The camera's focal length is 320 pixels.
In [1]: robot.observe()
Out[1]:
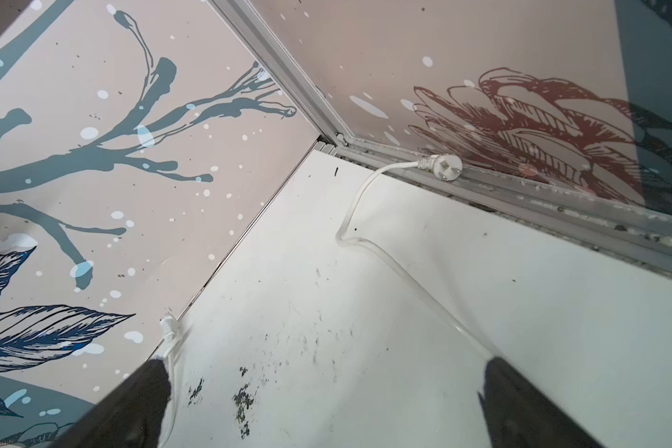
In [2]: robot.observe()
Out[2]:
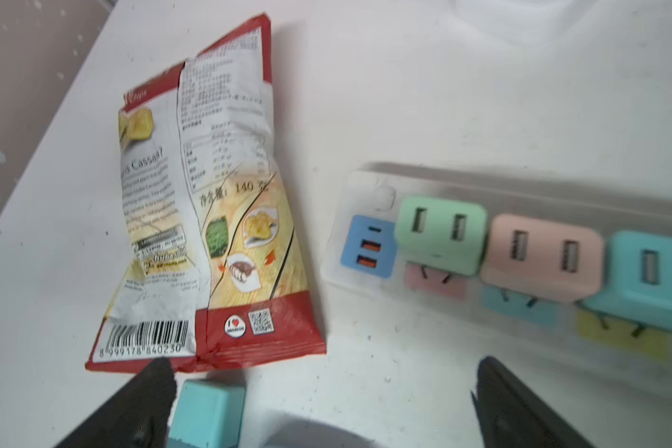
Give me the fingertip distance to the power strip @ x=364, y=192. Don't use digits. Fourteen centimetres
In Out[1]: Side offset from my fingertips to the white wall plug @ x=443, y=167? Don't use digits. Right fourteen centimetres
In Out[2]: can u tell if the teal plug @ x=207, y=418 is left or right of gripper Left
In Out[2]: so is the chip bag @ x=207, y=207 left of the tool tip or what Yes
